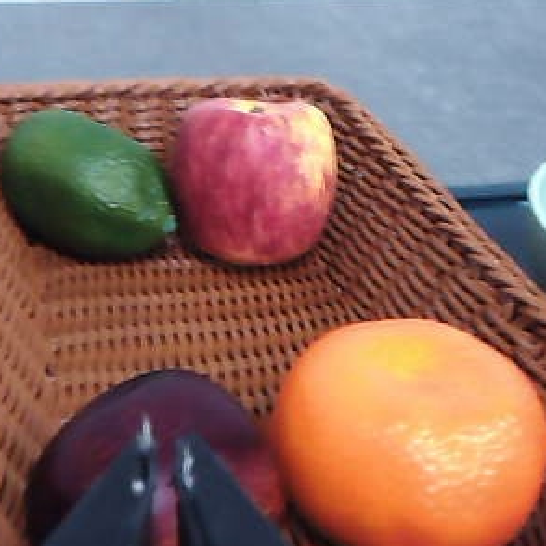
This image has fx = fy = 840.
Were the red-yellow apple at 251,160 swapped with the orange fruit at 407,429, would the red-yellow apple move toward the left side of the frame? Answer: no
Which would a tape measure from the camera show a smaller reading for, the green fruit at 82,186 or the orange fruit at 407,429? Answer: the orange fruit
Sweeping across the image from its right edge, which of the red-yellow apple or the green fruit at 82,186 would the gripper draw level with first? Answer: the red-yellow apple
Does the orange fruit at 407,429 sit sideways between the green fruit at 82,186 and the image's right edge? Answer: yes
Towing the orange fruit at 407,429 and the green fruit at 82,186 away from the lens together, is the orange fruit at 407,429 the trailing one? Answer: yes
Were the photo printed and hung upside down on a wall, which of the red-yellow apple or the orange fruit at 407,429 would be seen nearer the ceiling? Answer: the orange fruit
